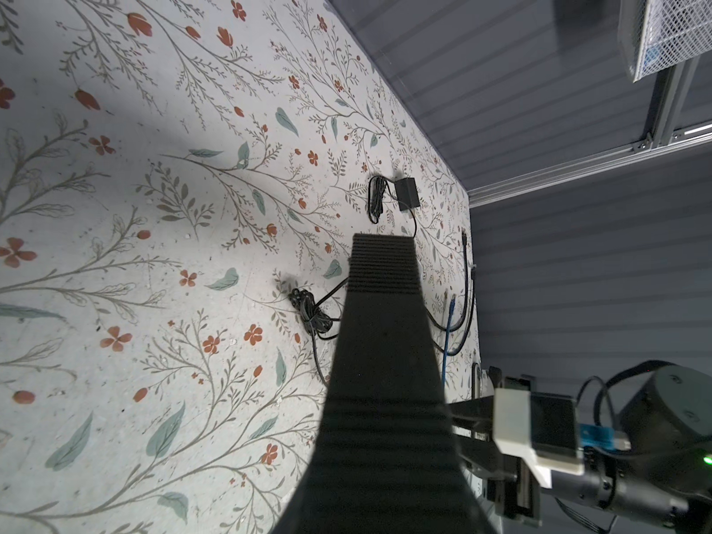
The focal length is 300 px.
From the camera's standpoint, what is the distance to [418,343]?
71 millimetres

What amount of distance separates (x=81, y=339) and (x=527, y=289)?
2.846ft

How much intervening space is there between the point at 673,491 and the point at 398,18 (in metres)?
0.616

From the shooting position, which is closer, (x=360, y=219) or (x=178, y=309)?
(x=178, y=309)

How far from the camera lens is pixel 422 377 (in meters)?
0.063

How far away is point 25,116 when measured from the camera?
0.594 feet

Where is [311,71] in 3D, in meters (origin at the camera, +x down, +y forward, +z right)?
(-0.228, 0.380, -0.053)

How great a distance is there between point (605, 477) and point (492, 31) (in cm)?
58.4

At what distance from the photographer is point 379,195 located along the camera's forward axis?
44.7 cm

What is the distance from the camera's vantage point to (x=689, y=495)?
191 mm

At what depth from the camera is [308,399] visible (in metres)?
0.304

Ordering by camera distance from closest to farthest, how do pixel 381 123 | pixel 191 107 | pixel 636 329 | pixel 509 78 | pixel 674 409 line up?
pixel 674 409 < pixel 191 107 < pixel 381 123 < pixel 509 78 < pixel 636 329

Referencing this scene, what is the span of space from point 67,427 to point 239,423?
102 mm

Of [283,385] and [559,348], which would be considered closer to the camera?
[283,385]

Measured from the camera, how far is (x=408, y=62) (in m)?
0.548

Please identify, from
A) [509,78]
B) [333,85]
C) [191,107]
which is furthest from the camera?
[509,78]

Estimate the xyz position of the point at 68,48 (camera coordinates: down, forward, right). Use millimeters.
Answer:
(-126, 200, -175)

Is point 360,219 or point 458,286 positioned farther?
point 458,286

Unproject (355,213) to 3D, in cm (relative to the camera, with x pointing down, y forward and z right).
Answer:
(-6.8, 41.1, 0.2)

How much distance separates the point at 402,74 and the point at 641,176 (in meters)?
0.634

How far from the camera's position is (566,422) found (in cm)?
16.6

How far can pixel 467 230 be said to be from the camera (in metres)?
0.818

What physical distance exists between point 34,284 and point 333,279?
0.764 ft
